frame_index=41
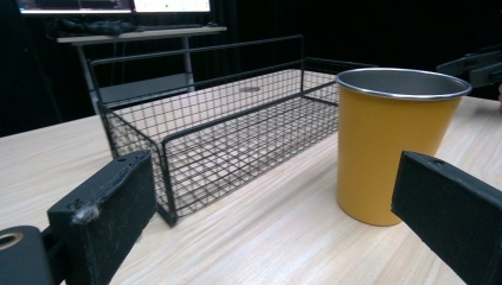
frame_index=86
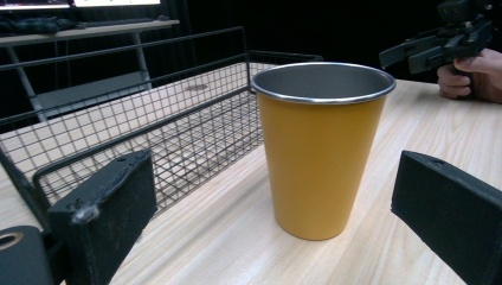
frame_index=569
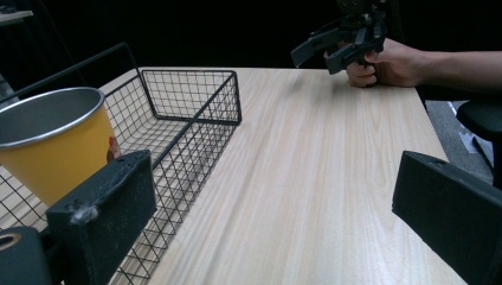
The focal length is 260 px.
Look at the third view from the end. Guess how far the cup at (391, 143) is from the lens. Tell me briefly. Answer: Approximately 0.167 meters.
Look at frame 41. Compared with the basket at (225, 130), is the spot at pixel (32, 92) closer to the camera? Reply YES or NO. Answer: NO.
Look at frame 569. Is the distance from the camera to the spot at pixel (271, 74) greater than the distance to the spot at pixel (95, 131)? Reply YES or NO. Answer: YES.
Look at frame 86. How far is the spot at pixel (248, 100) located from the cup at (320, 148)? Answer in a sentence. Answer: That's roughly 0.332 meters.
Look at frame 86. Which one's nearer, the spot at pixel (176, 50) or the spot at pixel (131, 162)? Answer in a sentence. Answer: It's the spot at pixel (131, 162).
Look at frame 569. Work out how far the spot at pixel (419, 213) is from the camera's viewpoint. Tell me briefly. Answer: 0.080 meters, roughly.
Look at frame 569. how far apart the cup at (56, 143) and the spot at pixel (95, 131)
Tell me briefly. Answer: ~0.026 meters
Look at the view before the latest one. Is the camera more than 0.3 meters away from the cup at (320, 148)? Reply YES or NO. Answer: NO.
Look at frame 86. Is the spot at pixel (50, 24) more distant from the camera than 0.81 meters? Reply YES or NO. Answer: YES.
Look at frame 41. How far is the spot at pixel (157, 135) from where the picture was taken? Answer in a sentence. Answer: It's 0.390 meters away.
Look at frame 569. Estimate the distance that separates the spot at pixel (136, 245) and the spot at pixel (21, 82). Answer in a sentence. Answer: My estimate is 2.400 meters.
